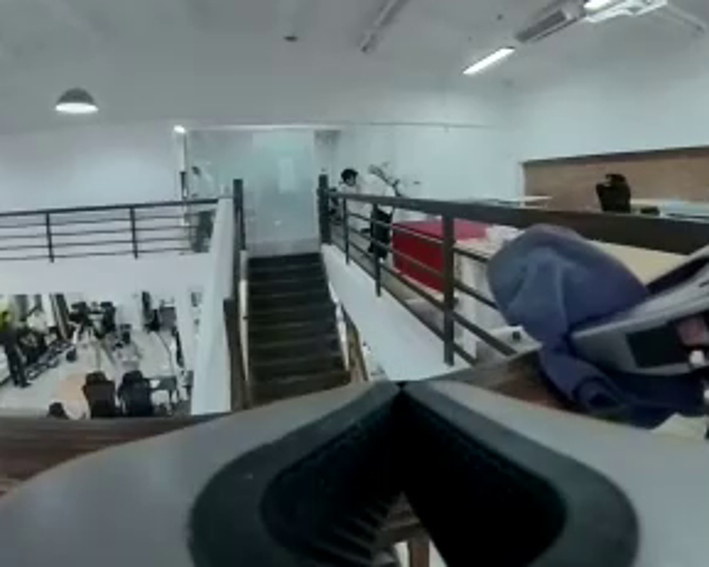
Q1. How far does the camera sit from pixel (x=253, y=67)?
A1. About 204.8 in

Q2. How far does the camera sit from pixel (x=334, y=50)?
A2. About 208.7 in

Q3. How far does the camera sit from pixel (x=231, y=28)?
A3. About 182.2 in

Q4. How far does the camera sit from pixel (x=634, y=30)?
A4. About 126.5 in

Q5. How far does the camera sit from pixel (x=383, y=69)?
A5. About 218.3 in

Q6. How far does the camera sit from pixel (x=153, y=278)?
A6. About 226.6 in

